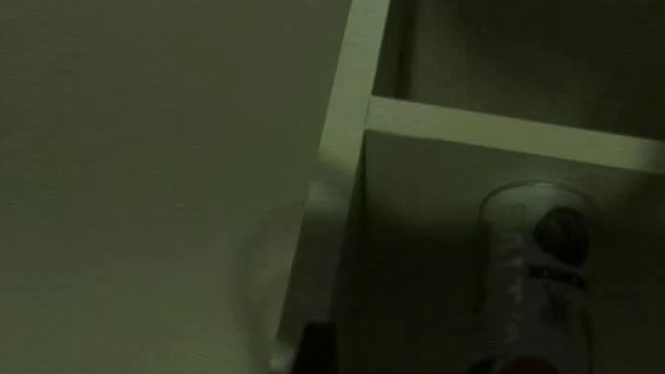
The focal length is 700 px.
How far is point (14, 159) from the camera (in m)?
0.61
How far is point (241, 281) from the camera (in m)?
0.60
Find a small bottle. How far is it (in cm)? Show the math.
Location: (537, 310)
Edge pixels: (480, 325), (588, 326)
Size in the image = sqrt((588 - 480)^2 + (326 - 325)^2) = 108 px
Real size ≈ 3.5 cm
Distance from the camera = focal length * real size / size in the image = 700 * 3.5 / 108 = 22.7 cm
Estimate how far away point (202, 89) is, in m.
0.56
